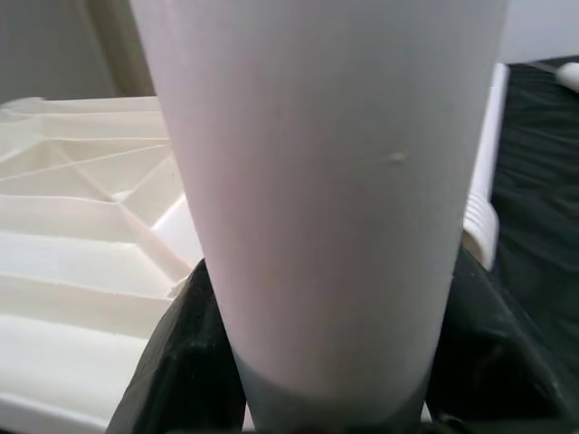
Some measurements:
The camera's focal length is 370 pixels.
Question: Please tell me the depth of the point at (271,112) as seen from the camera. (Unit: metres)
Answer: Approximately 0.042 metres

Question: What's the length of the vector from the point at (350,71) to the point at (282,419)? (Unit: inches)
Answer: Approximately 2.2 inches

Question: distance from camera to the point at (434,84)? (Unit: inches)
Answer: Approximately 1.6 inches

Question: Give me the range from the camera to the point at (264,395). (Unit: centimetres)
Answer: Approximately 6.0 centimetres

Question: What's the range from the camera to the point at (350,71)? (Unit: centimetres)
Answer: Approximately 3.9 centimetres

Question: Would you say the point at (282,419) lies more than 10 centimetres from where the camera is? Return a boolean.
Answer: False

